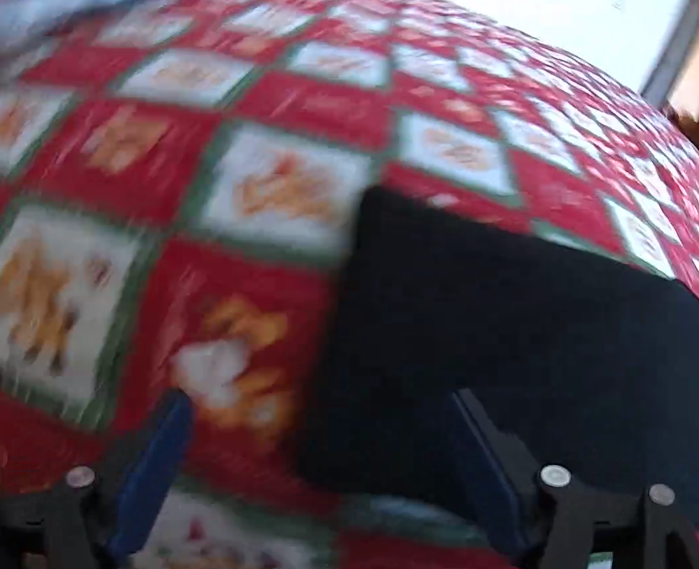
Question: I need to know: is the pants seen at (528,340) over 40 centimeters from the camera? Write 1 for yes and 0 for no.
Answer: 0

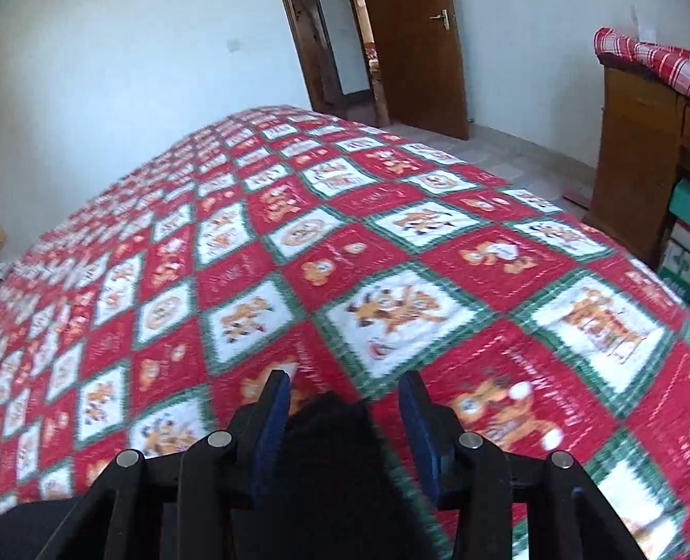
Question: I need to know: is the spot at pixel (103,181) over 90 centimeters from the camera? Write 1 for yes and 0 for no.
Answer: 1

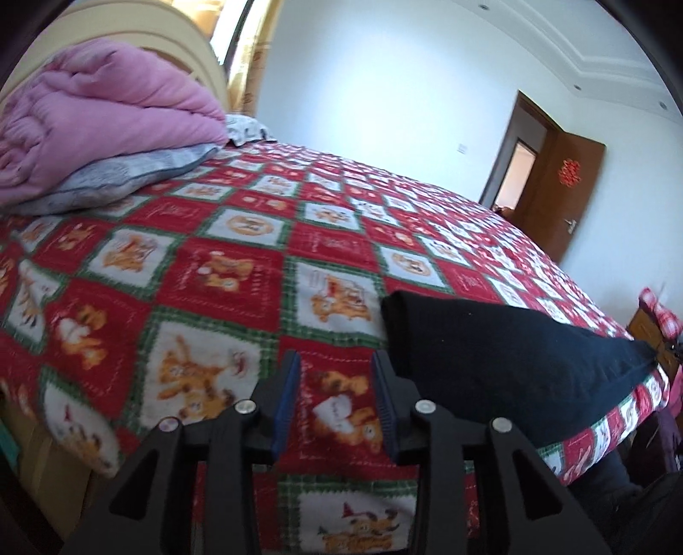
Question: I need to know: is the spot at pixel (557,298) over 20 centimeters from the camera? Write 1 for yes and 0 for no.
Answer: 1

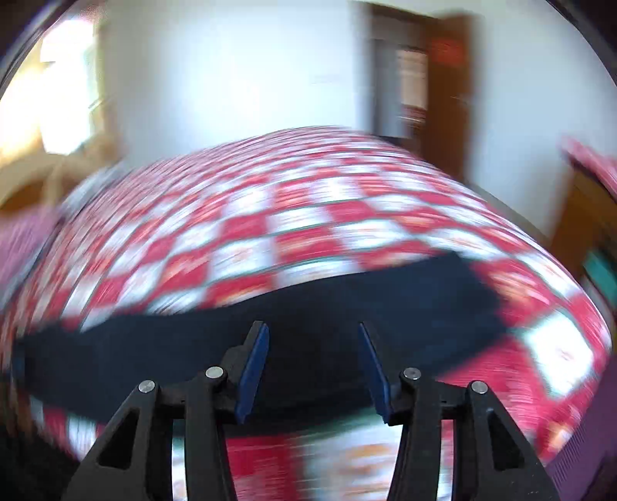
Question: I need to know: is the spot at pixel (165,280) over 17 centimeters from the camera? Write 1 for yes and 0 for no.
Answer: 1

